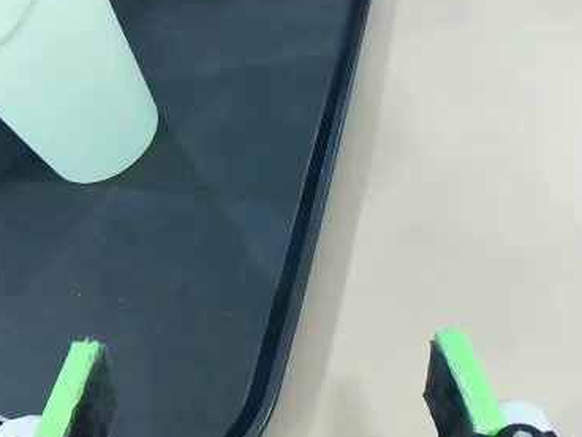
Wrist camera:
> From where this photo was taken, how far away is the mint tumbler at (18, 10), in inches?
7.2 in from the camera.
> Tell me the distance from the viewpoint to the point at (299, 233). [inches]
I'd estimate 9.6 in.
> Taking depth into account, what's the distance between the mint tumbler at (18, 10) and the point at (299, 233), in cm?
I get 14.5 cm.
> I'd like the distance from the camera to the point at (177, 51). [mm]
Close to 315 mm.
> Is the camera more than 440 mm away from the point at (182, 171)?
no
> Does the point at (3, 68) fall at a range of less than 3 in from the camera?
no
